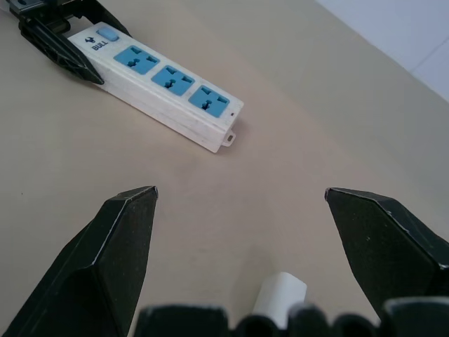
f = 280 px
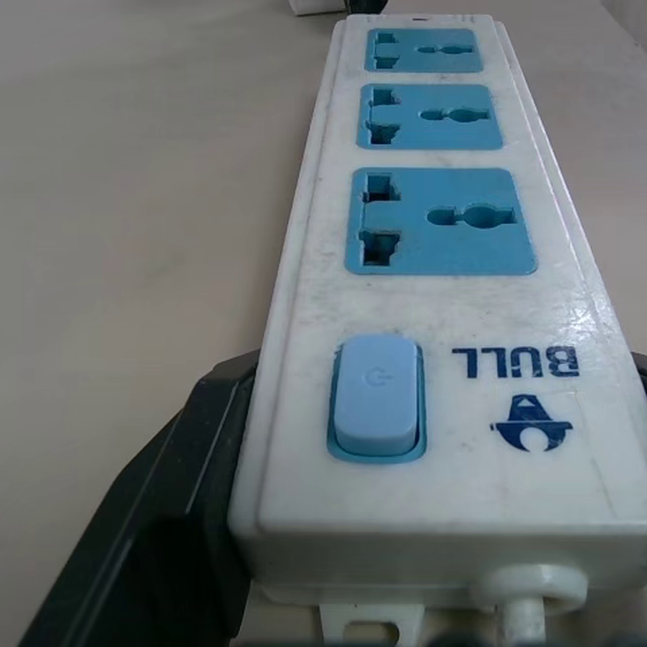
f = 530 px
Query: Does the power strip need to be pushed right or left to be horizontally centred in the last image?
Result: Left
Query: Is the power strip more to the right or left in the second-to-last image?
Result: Left
